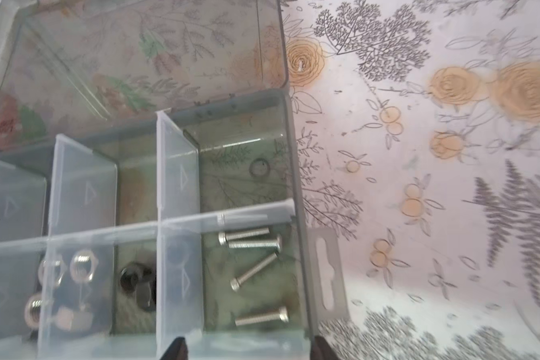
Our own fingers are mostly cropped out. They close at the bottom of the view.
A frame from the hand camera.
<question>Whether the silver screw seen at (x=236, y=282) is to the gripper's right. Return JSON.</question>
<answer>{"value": false}</answer>
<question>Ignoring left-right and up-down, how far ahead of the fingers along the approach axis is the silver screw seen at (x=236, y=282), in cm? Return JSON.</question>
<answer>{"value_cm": 8.2}</answer>
